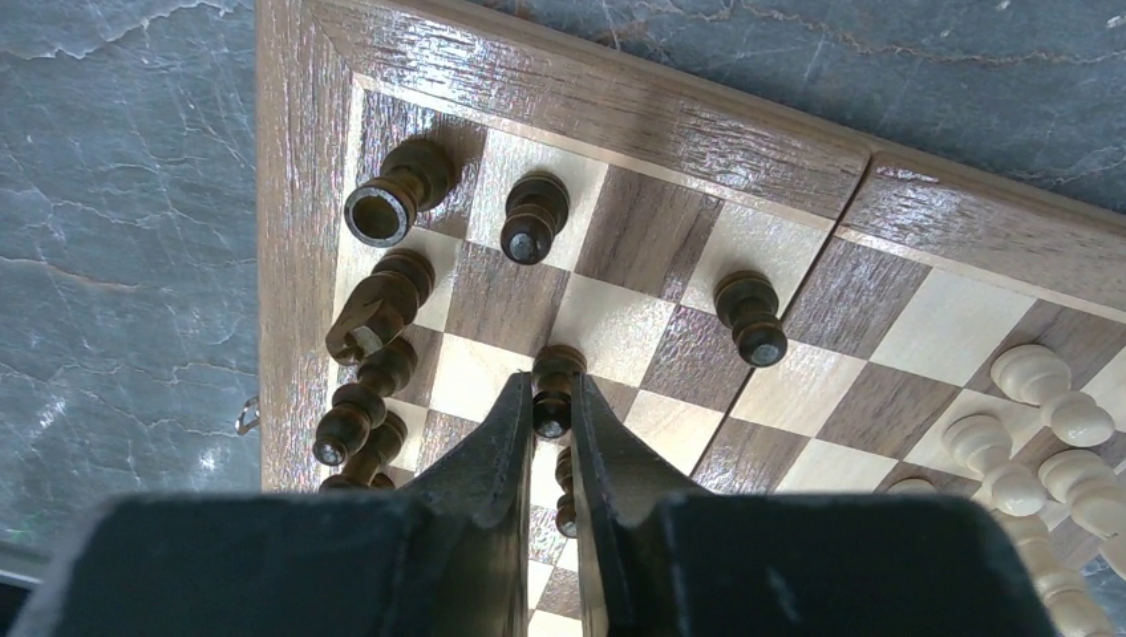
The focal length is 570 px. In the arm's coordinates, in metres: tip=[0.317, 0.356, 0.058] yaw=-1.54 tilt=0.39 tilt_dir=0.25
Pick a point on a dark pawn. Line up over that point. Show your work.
Dark pawn: at (537, 205)
Where the gripper would land: (558, 350)
Gap right in the image ≈ -0.004 m
Gap up in the image ≈ 0.048 m
Image right, in the arm's axes = (cos(yaw), sin(yaw)) = (cos(-1.54), sin(-1.54)) = (0.031, -1.000)
Image up, in the arm's axes = (-sin(yaw), cos(yaw)) = (1.000, 0.031)
Move = gap right × image right + gap up × image up = -0.004 × (0.031, -1.000) + 0.048 × (1.000, 0.031) = (0.048, 0.005) m
Goal = tip + move = (0.317, 0.356) + (0.048, 0.005) = (0.365, 0.361) m
Length of the move = √(0.048² + 0.005²) = 0.048 m
Already lined up (within 0.02 m)? 0.048 ≥ 0.02, so no
